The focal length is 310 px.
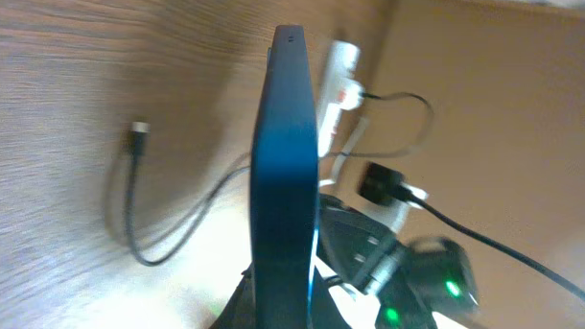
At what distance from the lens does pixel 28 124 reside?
168mm

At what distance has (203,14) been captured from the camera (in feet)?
0.83

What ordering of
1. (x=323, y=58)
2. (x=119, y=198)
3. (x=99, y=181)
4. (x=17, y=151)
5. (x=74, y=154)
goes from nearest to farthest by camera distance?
(x=17, y=151) < (x=74, y=154) < (x=99, y=181) < (x=119, y=198) < (x=323, y=58)

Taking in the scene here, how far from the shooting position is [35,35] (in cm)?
15.8

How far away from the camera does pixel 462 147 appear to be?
0.81m

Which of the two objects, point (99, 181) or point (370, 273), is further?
point (370, 273)

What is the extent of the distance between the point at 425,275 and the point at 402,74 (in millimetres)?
659

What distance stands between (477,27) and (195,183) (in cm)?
80.3

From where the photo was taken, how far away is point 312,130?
0.202ft

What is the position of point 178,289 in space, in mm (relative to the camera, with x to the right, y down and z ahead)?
(-134, 147, 365)

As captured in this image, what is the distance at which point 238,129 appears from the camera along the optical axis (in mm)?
356

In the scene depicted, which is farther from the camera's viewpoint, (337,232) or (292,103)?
(337,232)

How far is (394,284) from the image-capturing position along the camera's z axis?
1.149 feet

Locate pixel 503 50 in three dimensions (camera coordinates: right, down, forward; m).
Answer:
(0.511, -0.276, 0.752)

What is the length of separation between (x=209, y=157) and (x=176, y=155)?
0.05m

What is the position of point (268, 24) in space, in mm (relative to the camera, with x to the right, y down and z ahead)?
(-27, -152, 336)

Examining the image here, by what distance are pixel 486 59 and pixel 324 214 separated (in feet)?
2.38

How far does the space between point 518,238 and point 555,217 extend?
0.311 feet

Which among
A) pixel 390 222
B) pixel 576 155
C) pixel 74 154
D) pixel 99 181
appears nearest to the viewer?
pixel 74 154

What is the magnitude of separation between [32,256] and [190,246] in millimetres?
170

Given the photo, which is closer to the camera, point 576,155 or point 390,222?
point 390,222

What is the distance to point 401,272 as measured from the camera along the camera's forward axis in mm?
346

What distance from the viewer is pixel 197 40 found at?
255 millimetres
